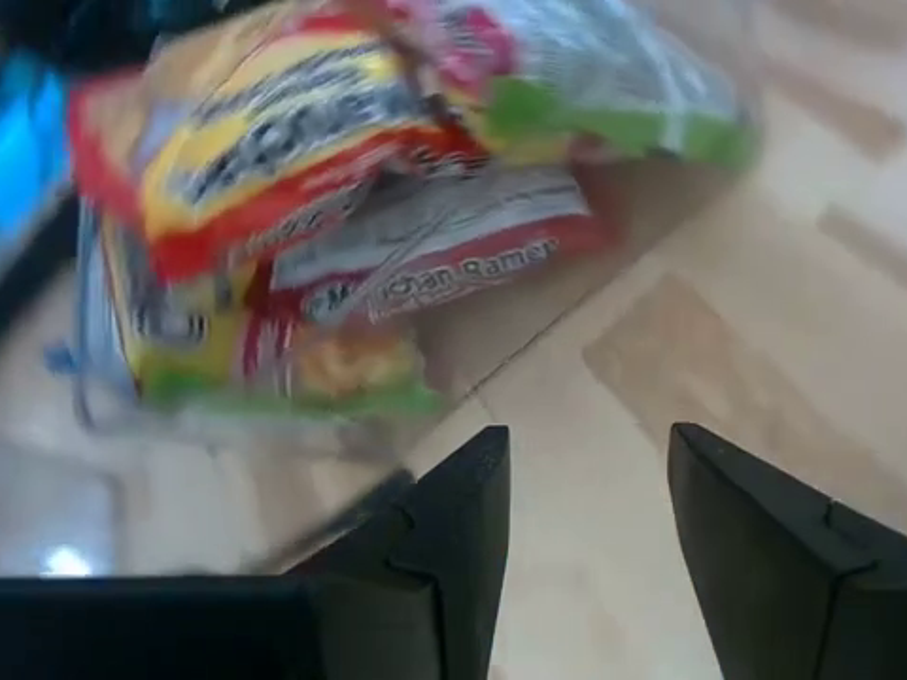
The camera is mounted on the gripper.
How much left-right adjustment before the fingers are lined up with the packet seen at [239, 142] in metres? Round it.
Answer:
Left 0.10m
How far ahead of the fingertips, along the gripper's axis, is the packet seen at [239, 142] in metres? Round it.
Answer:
0.09m
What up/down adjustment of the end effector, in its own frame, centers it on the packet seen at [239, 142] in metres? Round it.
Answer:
Up 0.05m
